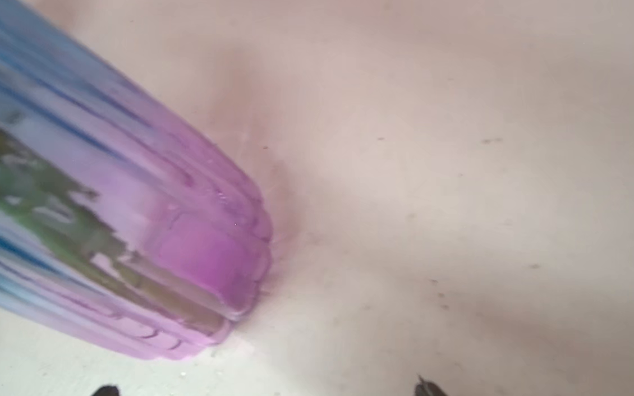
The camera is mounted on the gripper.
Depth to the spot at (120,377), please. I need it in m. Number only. 0.202
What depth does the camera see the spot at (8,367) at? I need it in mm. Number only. 217
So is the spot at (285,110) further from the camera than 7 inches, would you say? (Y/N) Y
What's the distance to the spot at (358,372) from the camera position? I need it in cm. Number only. 18.4
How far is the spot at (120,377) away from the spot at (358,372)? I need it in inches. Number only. 5.2
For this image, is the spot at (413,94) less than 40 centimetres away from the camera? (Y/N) Y
